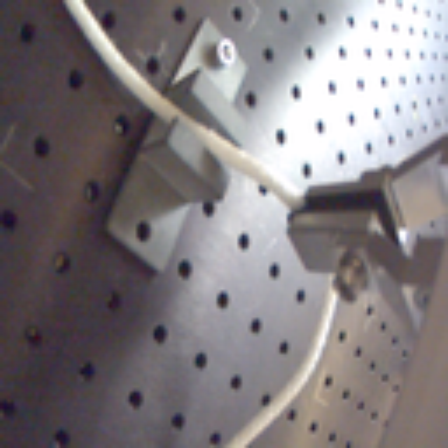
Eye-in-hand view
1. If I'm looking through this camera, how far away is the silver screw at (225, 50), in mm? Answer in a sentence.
It's 167 mm away.
